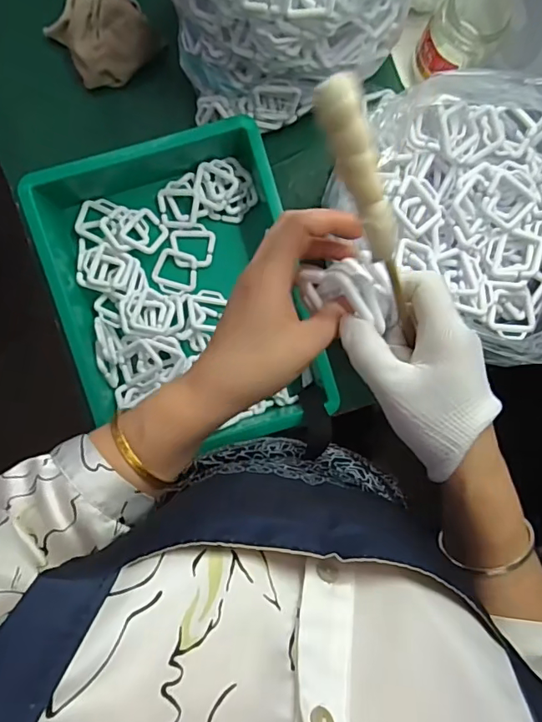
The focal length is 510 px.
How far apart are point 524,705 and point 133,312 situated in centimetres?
51.8

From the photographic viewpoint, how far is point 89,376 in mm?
571

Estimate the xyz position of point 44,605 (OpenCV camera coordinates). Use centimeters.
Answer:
(-9.1, 9.8, 20.3)

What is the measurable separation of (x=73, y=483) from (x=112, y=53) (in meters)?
0.534

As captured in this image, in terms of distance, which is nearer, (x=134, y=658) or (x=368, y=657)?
(x=134, y=658)

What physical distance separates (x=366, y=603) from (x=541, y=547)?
1226mm

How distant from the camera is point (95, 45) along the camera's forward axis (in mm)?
614

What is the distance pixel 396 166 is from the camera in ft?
1.646

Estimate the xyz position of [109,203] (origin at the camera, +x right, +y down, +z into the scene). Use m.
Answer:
(-0.194, -0.190, 0.623)

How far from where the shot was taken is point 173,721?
185mm

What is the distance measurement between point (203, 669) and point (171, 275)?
19.59 inches

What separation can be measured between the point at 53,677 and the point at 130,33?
0.666 metres

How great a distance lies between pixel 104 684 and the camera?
0.634 ft

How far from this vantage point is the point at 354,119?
0.244 meters

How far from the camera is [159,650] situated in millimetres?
206

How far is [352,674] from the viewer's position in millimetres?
218

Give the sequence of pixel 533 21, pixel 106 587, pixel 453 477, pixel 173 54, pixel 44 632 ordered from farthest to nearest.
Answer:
pixel 173 54, pixel 533 21, pixel 453 477, pixel 106 587, pixel 44 632

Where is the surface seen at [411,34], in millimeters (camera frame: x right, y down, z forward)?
(171, -396, 623)

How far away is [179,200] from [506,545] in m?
0.513

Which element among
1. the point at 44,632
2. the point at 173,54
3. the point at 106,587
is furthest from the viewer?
the point at 173,54

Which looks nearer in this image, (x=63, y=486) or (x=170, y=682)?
(x=170, y=682)

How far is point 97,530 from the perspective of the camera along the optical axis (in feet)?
1.089
